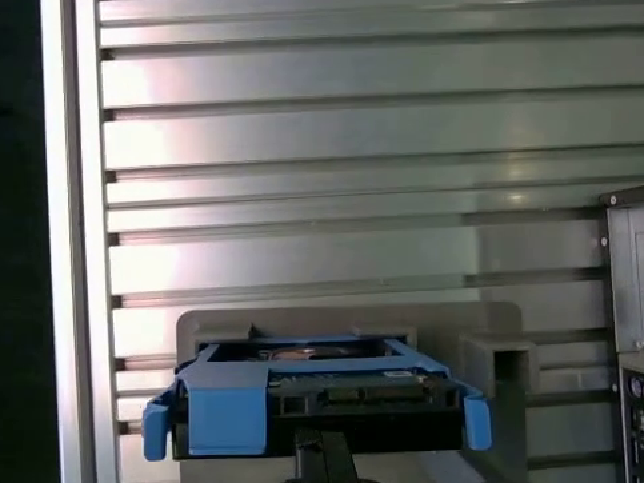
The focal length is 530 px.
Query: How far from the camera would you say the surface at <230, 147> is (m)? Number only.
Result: 0.336
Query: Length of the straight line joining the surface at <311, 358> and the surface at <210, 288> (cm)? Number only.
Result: 10.6
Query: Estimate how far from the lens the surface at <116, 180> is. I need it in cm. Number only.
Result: 33.0
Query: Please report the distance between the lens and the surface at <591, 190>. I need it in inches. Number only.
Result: 14.0
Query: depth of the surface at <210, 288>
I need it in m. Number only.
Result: 0.332
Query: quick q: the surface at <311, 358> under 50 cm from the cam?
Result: Yes
